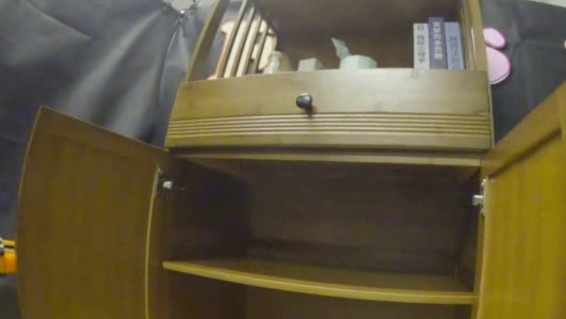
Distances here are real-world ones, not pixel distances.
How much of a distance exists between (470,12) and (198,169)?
0.650 meters

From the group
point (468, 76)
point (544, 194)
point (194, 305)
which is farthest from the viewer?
point (194, 305)

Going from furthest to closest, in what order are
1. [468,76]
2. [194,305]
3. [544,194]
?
[194,305] → [468,76] → [544,194]

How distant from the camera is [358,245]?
76.7 centimetres

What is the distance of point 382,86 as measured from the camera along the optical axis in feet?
1.601

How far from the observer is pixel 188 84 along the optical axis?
636 mm

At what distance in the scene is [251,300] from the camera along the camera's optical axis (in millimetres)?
811

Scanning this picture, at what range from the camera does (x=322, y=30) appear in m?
0.997

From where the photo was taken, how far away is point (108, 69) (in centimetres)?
91.4

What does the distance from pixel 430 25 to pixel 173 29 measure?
96.2 centimetres

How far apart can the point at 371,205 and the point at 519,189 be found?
0.528 metres

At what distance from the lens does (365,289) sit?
0.442m

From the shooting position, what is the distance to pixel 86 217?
451mm

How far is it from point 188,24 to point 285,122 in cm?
101.0

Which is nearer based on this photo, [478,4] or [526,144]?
[526,144]

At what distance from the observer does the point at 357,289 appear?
1.446 feet

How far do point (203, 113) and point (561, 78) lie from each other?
3.059 ft

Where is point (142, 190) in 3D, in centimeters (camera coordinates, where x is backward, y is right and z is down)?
(-55.7, -24.8, 5.4)

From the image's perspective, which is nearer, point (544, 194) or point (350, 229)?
point (544, 194)

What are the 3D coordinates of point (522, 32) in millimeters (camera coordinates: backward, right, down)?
(-803, 707, -483)

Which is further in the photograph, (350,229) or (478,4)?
(350,229)

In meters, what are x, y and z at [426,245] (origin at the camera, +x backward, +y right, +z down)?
(-0.702, 0.324, 0.224)

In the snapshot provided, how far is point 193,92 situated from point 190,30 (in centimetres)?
79.1
